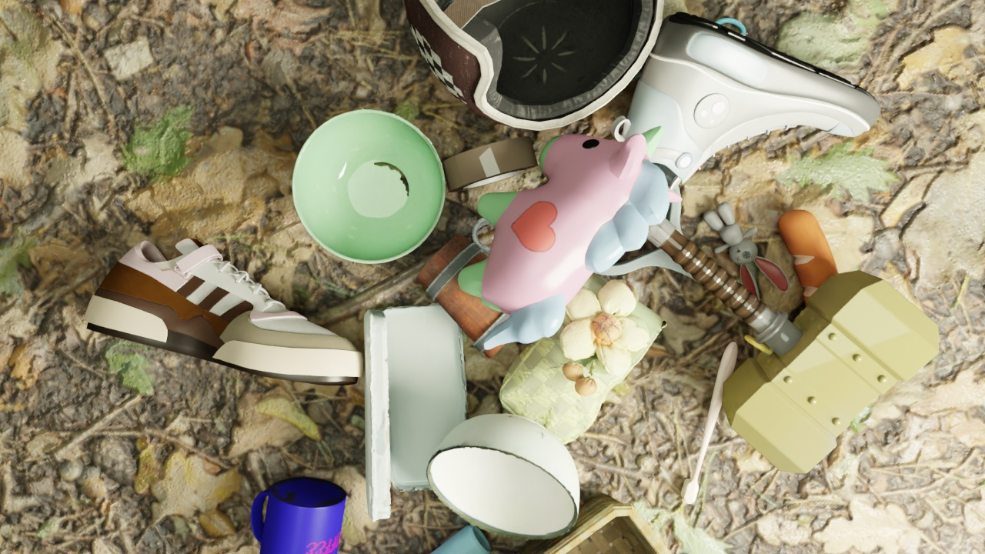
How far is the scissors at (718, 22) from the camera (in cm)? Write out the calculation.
Edge pixels: (636, 75), (748, 32)
True size parallel to the image plane: about 12.5 cm
Apparent size = sqrt((748 - 636)^2 + (75 - 32)^2) = 120 px
Focal length: about 710 px
Depth = focal length * true size / apparent size = 710 * 12.5 / 120 = 74.0 cm
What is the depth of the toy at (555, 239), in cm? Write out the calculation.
Edge pixels: (483, 304), (660, 128)
True size parallel to the image plane: about 22.3 cm
Apparent size = sqrt((660 - 483)^2 + (304 - 128)^2) = 250 px
Depth = focal length * true size / apparent size = 710 * 22.3 / 250 = 63.3 cm
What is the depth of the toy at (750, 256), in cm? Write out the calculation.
Edge pixels: (724, 202), (779, 290)
True size parallel to the image plane: about 10.9 cm
Apparent size = sqrt((779 - 724)^2 + (290 - 202)^2) = 104 px
Depth = focal length * true size / apparent size = 710 * 10.9 / 104 = 74.4 cm
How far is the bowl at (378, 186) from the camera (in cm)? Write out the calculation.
Edge pixels: (291, 189), (447, 190)
True size parallel to the image plane: about 15.9 cm
Apparent size = sqrt((447 - 291)^2 + (190 - 189)^2) = 156 px
Depth = focal length * true size / apparent size = 710 * 15.9 / 156 = 72.4 cm
